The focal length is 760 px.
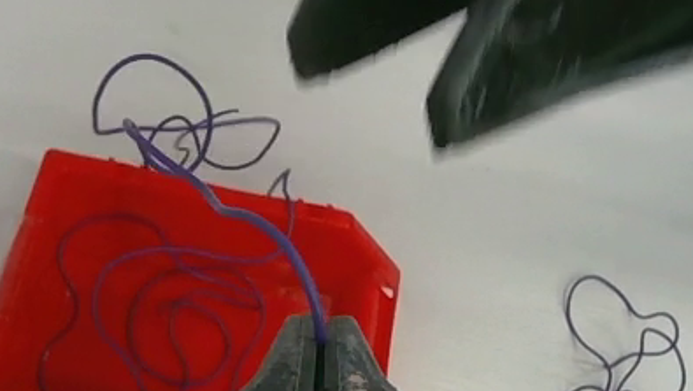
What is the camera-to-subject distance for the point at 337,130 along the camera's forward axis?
1.532 feet

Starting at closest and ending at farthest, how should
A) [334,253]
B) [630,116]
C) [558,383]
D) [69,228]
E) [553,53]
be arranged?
[553,53] → [69,228] → [334,253] → [558,383] → [630,116]

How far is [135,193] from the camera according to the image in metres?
0.347

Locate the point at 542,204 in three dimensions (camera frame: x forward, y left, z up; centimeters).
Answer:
(48.0, -12.3, -0.6)

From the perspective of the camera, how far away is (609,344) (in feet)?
1.466

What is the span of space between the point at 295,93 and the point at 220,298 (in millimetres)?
143

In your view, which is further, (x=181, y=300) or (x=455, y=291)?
(x=455, y=291)

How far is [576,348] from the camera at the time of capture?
17.30 inches

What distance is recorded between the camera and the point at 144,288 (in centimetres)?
38.9

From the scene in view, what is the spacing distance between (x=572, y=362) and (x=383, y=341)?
5.02 inches

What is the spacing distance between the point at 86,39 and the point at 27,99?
0.175 ft

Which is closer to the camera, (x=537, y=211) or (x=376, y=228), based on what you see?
(x=376, y=228)

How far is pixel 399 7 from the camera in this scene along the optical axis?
166 millimetres

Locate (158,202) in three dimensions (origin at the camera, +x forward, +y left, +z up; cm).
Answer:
(35.0, 8.7, -0.3)

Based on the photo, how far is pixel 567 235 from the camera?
47.4 centimetres

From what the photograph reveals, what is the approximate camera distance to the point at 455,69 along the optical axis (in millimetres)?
121

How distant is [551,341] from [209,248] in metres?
0.204
